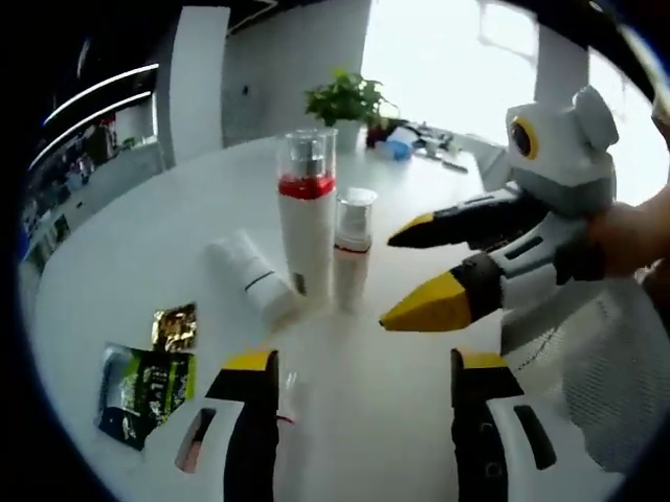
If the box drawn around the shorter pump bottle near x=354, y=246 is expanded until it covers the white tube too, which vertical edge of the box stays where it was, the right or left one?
Right
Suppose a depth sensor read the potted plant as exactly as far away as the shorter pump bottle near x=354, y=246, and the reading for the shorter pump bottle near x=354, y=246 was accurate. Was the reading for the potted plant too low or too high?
Too low
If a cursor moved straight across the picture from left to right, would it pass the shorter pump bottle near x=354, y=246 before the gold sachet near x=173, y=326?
No
